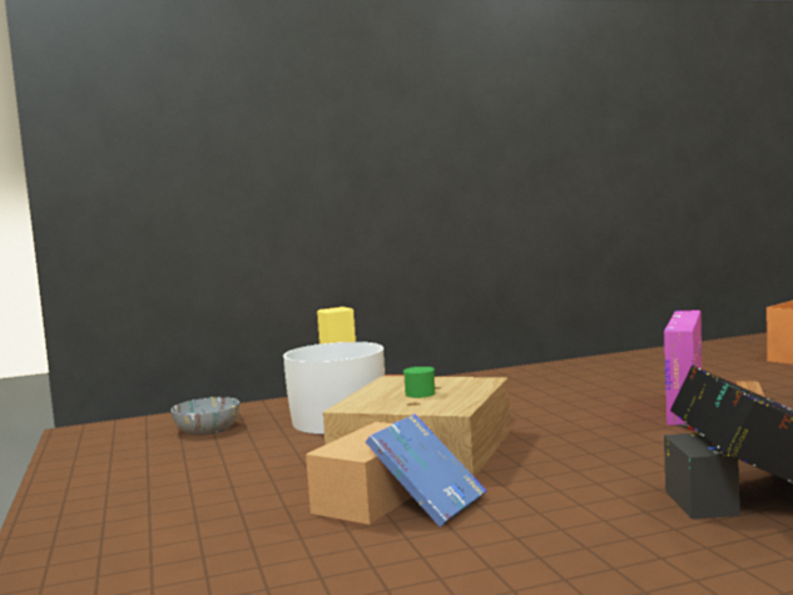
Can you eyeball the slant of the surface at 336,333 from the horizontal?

Roughly 90°

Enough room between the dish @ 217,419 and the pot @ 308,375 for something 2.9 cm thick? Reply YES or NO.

YES

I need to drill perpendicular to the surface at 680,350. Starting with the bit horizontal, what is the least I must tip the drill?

Roughly 0°

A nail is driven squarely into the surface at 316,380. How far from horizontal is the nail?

Roughly 1°

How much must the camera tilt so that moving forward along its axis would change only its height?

Roughly 83°

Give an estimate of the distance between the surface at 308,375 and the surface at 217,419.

Roughly 11.8 cm

